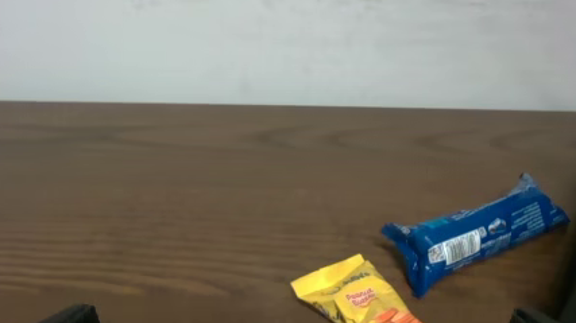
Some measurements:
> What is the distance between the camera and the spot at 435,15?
Relative to the camera, the spot at 435,15 sits at a depth of 21.6 in.
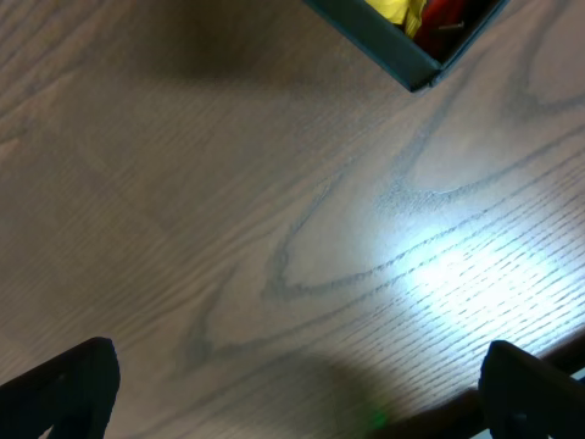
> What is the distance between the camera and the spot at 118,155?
Relative to the camera, the spot at 118,155 sits at a depth of 11.6 in.
